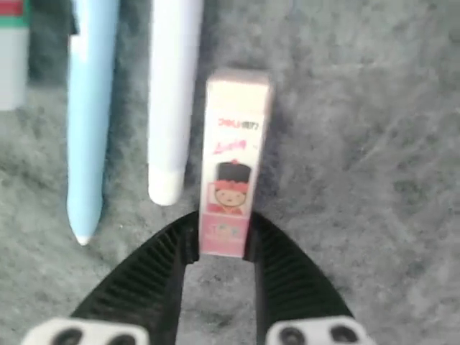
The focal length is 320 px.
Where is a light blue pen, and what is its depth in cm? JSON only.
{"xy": [90, 108], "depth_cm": 9.3}
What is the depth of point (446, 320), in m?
0.137
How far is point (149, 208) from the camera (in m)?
0.118
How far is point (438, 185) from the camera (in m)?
0.107
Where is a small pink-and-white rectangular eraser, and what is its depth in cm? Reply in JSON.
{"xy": [233, 143], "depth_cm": 8.9}
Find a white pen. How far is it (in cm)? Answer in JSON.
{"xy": [172, 86], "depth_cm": 8.4}
